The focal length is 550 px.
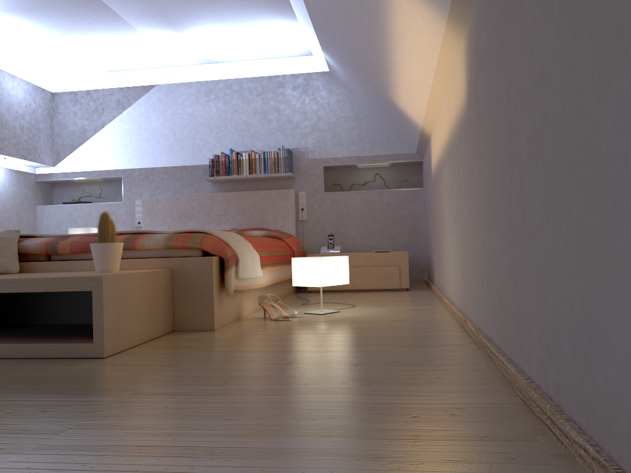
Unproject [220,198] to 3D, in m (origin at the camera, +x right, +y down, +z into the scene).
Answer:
(-0.98, -0.40, 5.67)

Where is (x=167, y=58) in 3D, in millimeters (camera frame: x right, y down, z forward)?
(-1521, -1831, 5610)

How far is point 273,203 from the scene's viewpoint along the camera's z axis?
559 centimetres

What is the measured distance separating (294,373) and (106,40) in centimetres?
450

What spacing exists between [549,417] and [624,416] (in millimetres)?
334

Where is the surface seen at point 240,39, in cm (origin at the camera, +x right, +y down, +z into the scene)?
(-71, -187, 516)

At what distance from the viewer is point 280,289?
4152mm

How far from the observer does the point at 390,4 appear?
2.63m

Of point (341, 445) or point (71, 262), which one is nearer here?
point (341, 445)

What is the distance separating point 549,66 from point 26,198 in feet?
19.7

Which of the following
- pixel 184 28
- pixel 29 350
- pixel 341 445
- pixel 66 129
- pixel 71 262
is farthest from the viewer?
pixel 66 129

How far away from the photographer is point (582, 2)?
89cm

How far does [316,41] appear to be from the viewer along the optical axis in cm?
490

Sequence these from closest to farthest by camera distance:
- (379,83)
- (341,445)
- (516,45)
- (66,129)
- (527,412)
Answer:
1. (341,445)
2. (527,412)
3. (516,45)
4. (379,83)
5. (66,129)

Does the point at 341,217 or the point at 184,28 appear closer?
the point at 184,28

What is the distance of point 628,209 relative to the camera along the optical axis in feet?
2.44

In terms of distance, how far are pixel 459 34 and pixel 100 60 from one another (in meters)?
4.45

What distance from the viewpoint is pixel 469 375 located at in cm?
158

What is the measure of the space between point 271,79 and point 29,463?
5142 mm

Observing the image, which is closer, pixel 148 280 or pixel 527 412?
pixel 527 412

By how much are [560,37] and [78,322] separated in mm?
2404

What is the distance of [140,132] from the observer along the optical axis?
592 cm

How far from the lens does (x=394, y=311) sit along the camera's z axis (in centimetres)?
316
